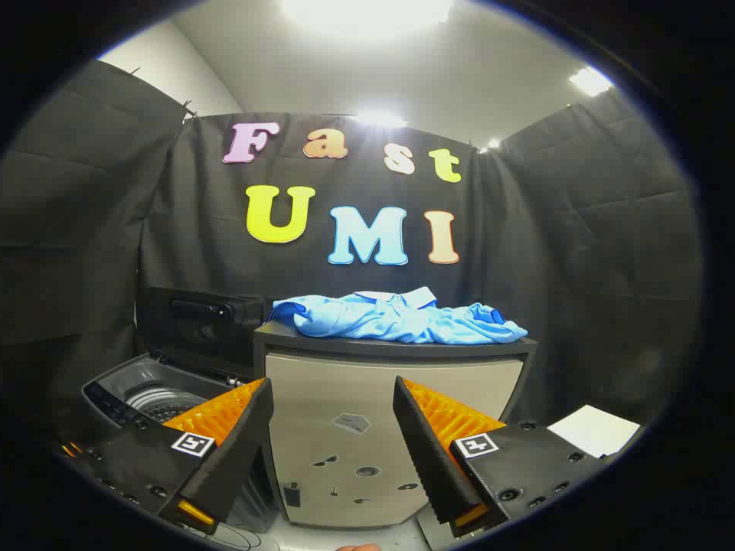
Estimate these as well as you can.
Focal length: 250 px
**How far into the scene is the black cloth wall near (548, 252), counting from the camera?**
0.981m

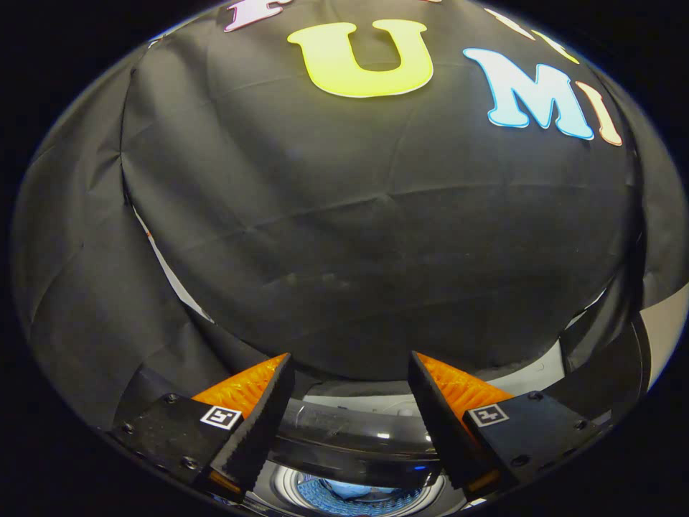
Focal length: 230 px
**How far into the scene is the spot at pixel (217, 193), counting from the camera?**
0.460m

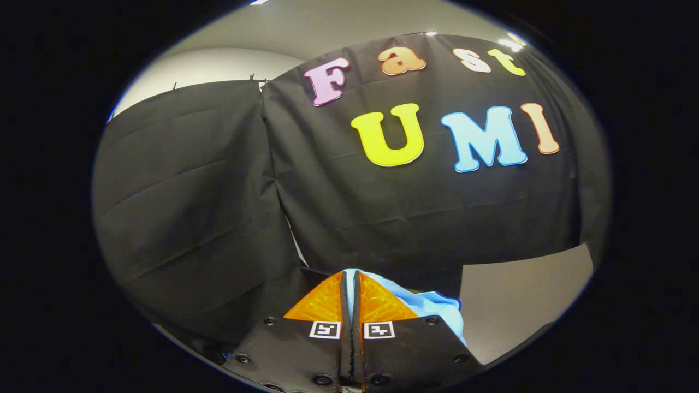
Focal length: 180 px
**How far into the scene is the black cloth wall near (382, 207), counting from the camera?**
0.850m

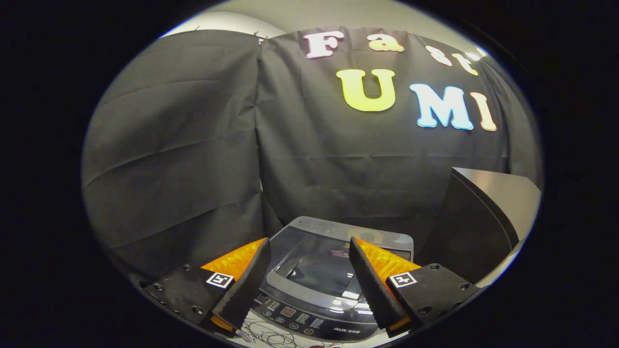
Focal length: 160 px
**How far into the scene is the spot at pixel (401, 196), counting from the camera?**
0.785m

